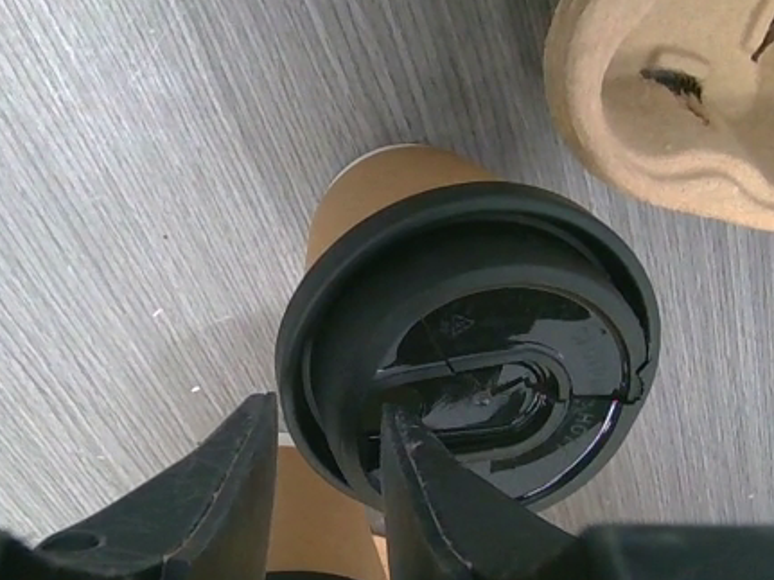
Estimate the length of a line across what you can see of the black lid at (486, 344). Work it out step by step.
Actual size ≈ 8.3 cm
Opposite edges: (277, 344), (656, 344)
Size in pixels = 656 - 277 = 379 px
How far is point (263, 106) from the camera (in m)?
0.217
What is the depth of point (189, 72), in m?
0.210
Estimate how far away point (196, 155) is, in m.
0.222
